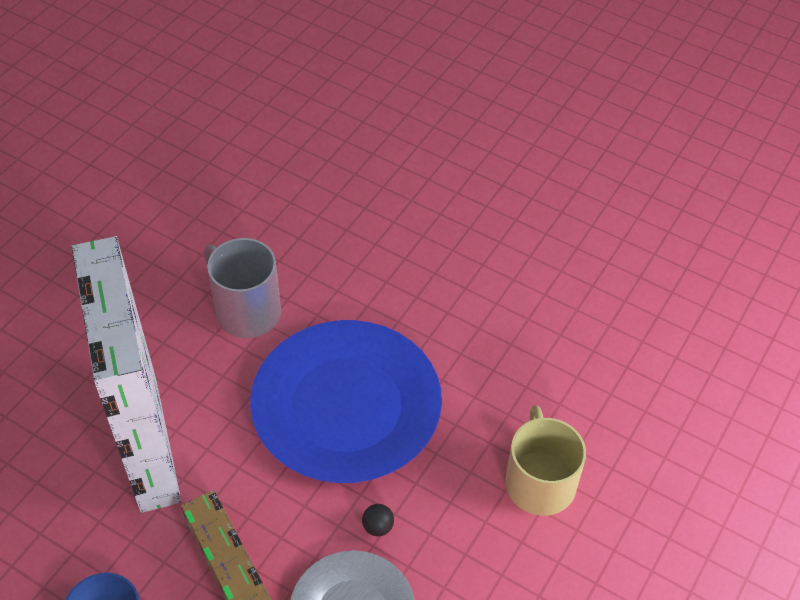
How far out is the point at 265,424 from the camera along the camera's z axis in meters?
1.536

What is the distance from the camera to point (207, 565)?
1.435 m

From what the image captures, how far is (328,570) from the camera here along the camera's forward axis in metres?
1.421

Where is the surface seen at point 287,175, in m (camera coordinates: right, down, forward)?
(-0.173, -0.192, 1.821)

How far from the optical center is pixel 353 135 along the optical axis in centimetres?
187.4

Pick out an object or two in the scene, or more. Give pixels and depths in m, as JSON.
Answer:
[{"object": "ball", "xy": [378, 520], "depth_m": 1.433}, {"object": "mug", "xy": [244, 272], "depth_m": 1.660}]

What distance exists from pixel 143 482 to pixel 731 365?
2.626ft

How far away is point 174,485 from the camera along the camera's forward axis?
1446 millimetres

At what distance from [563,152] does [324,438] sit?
0.632 m

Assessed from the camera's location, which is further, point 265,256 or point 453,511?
point 265,256

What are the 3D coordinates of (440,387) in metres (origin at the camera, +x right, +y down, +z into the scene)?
(0.054, 0.116, 1.570)

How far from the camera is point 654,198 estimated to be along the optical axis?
71.02 inches

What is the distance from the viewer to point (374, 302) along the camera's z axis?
1677 mm

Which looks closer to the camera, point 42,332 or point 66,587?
point 66,587

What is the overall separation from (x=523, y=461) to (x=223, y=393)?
40.9 cm

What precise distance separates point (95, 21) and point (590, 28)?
85.1 centimetres

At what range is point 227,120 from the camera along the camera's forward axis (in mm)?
1890
